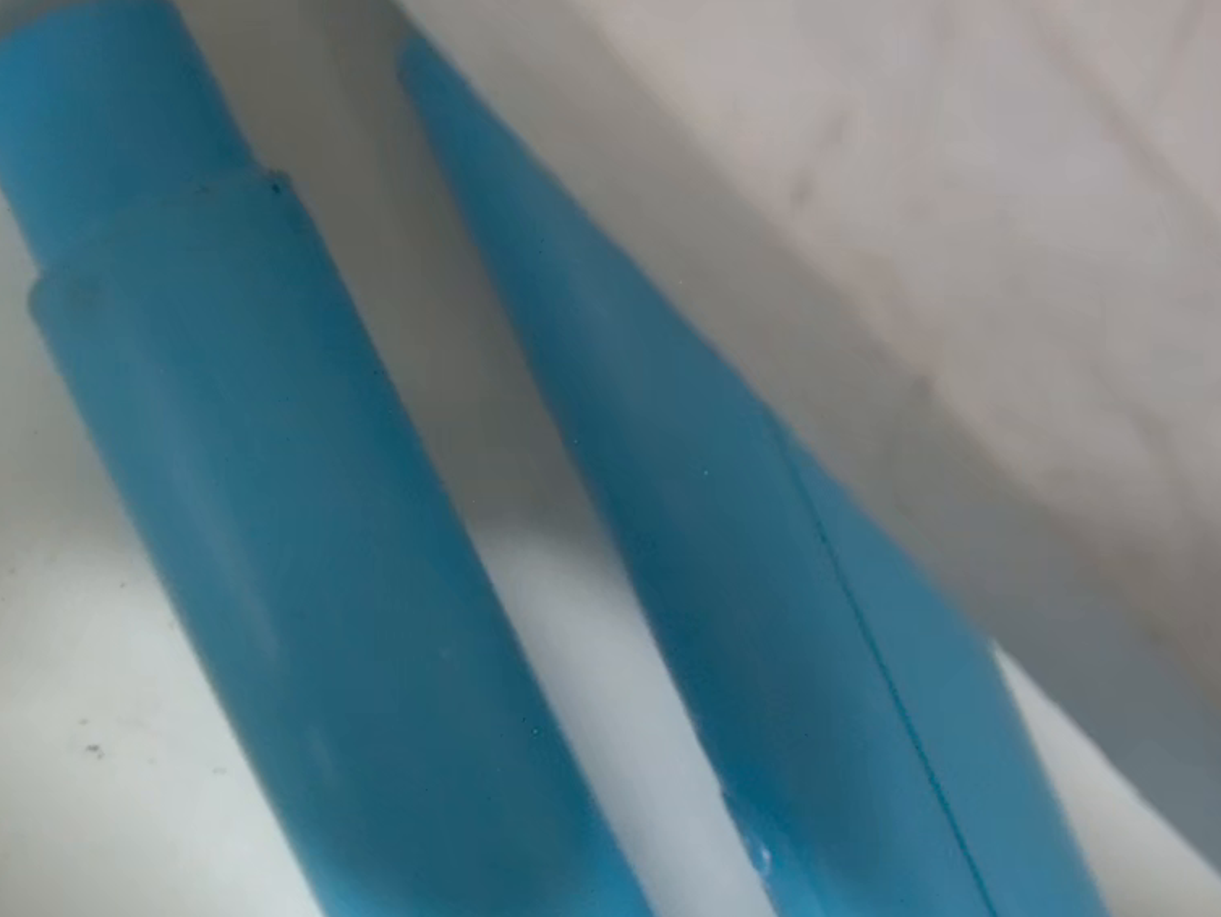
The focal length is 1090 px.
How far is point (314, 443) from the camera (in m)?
0.107
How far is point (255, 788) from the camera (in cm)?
13.7
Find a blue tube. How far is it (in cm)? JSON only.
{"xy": [355, 614], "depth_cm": 10.7}
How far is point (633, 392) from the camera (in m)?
0.110
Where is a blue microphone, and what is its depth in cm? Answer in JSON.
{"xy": [776, 562], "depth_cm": 10.9}
